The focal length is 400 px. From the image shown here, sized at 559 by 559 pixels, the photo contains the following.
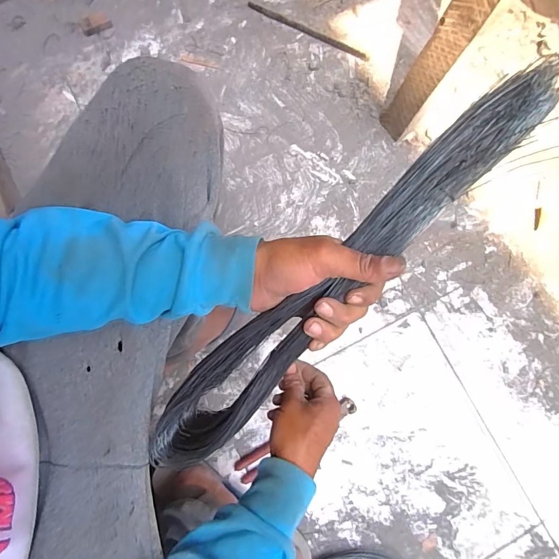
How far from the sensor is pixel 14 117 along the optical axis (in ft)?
2.528

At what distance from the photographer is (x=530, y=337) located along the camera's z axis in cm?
71.9

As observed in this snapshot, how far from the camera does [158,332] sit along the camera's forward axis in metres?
0.385

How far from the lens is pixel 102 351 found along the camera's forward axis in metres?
0.376

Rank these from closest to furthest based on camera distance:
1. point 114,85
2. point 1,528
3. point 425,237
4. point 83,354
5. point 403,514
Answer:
point 1,528 < point 114,85 < point 83,354 < point 403,514 < point 425,237

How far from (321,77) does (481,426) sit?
728 mm

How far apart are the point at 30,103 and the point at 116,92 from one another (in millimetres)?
615

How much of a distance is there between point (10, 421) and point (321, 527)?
0.510 metres

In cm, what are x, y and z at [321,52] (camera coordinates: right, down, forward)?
(8.8, -47.3, 82.8)

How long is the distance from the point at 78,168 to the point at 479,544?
772mm

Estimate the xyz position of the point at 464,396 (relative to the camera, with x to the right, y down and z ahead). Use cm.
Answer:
(32.1, 20.2, 69.7)

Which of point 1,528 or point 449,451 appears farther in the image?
point 449,451

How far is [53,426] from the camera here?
1.166ft

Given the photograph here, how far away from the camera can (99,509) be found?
34.2cm

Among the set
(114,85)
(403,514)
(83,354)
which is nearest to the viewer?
(114,85)

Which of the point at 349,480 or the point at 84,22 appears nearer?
the point at 349,480

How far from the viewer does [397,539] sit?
25.28 inches

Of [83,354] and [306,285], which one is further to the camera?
[83,354]

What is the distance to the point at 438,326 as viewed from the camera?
72.1cm

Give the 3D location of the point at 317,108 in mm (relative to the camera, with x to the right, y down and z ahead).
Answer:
(77, -347, 805)

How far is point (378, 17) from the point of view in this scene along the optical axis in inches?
33.67

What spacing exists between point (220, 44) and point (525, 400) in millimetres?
899

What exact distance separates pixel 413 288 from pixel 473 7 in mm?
429
